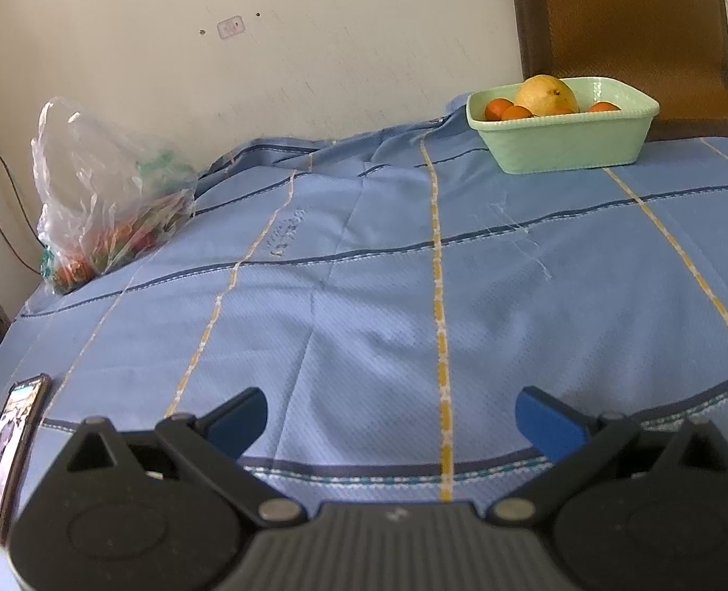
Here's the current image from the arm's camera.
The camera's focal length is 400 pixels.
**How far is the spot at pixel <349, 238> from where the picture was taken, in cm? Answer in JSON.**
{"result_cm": 29.6}

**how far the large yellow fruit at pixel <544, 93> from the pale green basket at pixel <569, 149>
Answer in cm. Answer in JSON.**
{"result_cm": 7.8}

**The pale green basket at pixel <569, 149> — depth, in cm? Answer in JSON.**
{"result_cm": 27.7}

